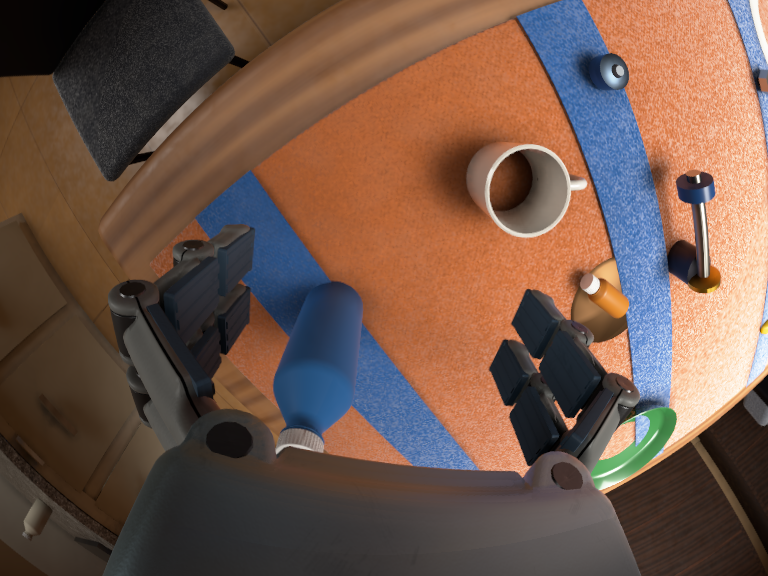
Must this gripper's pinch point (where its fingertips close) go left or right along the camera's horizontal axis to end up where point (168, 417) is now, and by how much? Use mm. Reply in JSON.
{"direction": "left", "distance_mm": 42}

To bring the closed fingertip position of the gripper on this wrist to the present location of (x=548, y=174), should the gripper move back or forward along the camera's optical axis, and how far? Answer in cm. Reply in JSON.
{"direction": "forward", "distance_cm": 16.7}

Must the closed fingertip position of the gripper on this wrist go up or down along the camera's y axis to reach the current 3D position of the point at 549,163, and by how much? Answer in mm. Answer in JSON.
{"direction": "up", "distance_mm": 132}

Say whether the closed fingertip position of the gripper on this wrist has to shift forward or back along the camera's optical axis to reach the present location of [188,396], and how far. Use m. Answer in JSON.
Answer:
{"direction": "back", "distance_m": 0.093}

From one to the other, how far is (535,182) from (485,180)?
0.360 ft

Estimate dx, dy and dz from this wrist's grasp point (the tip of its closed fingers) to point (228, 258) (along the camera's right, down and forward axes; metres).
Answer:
(-0.054, -0.018, -0.039)

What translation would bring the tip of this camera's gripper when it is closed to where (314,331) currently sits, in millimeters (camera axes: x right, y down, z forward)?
(-66, 34, 168)

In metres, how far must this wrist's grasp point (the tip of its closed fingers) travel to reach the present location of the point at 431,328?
0.31

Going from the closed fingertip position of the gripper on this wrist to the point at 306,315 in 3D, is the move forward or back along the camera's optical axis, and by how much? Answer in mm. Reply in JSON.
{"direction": "forward", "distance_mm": 203}

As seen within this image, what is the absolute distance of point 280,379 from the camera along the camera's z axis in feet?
0.90

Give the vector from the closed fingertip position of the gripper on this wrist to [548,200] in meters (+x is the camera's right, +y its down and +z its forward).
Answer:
(0.174, -0.101, 0.174)

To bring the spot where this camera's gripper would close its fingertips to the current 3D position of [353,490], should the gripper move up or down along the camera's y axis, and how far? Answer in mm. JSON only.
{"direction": "down", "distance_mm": 22}

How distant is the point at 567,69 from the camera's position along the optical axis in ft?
0.96

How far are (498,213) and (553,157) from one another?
0.10 metres

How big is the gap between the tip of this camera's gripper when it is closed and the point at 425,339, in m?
0.32

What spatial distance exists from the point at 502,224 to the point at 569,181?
0.08 meters

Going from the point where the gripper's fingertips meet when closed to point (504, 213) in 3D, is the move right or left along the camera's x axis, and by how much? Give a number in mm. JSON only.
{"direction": "right", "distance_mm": 139}

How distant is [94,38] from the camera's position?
0.46 meters

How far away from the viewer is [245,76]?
314 millimetres

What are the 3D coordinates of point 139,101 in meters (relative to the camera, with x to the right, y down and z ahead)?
(-0.562, -0.429, 0.555)
